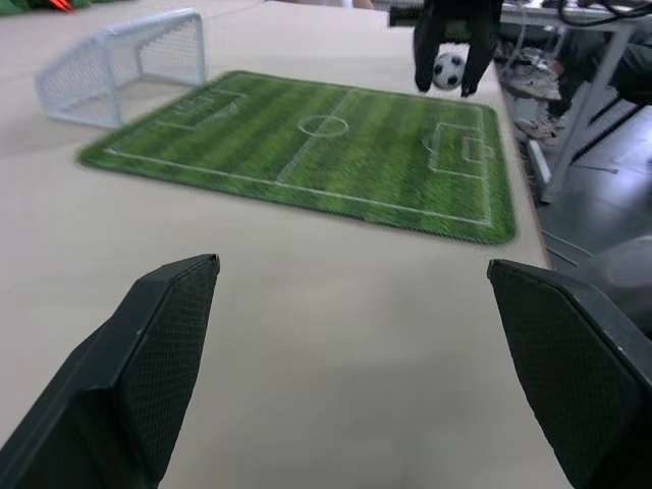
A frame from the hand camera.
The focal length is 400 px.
Based on this photo, what's the distance between the ball seen at (447, 70) and the surface at (557, 359)? Tell me briefly. Answer: roughly 26.1 cm
depth check: the ball seen at (447, 70) beyond the surface at (557, 359)? Answer: Yes.
Distance of the surface at (69, 160) from the lens? Tell me briefly. Answer: Looks like 22.2 cm.
